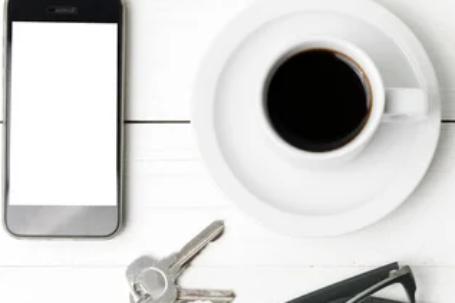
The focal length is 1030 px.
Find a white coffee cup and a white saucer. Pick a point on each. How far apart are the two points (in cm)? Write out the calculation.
White coffee cup: at (376, 98), depth ~ 45.7 cm
White saucer: at (290, 180), depth ~ 49.5 cm
Offset in the image plane ~ 5.0 cm
Depth offset = 49.5 - 45.7 = 3.8 cm
Total distance = sqrt(offset in the image plane**2 + depth offset**2) = sqrt(5.0**2 + 3.8**2) = 6.3 cm
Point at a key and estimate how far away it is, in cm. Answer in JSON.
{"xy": [168, 277], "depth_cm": 51.5}
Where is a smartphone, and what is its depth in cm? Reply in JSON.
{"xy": [63, 112], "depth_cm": 51.3}
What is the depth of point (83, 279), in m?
0.522
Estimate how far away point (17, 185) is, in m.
0.515
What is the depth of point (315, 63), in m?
0.475
